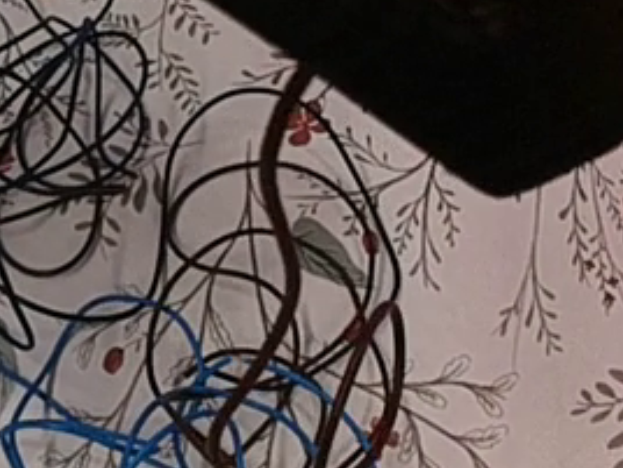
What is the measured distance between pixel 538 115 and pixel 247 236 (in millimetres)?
191

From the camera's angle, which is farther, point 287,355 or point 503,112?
point 287,355

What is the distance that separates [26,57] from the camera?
0.265m

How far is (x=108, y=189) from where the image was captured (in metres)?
0.246

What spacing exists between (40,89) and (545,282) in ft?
0.603

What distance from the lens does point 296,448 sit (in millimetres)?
221

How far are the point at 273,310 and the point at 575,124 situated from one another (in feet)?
0.597

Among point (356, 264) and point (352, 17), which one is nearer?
point (352, 17)

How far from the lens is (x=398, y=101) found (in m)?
0.061

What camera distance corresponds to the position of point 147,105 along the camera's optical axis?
0.265 meters

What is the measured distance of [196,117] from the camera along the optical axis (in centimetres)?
26.4

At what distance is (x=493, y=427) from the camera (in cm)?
23.2

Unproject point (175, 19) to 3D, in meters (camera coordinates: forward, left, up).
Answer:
(0.283, 0.050, 0.079)

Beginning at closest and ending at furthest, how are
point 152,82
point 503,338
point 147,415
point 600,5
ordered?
point 600,5
point 147,415
point 503,338
point 152,82

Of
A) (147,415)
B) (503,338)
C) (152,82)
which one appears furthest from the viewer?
(152,82)

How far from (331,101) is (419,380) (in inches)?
4.01

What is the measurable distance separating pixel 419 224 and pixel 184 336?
0.084 metres

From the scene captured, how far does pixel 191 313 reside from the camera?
23.5 cm

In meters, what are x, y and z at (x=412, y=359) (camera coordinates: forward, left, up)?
(0.238, -0.031, -0.038)

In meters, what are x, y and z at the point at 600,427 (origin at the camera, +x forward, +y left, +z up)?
(0.236, -0.092, -0.061)

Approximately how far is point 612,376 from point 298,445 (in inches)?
4.09

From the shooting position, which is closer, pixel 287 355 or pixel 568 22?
pixel 568 22

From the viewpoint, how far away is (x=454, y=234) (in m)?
0.259
